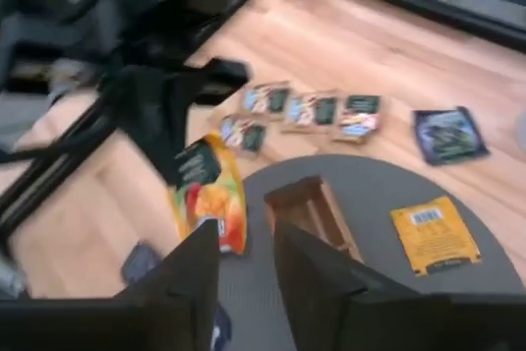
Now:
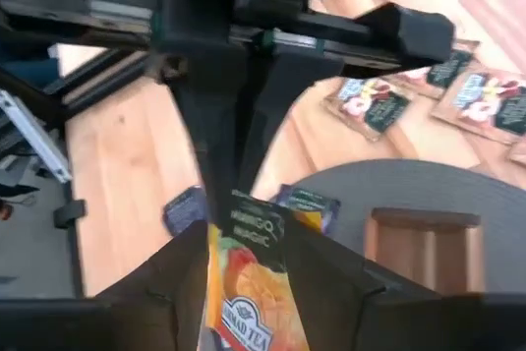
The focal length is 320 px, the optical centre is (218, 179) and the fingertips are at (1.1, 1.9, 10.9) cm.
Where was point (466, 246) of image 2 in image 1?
[325, 198]
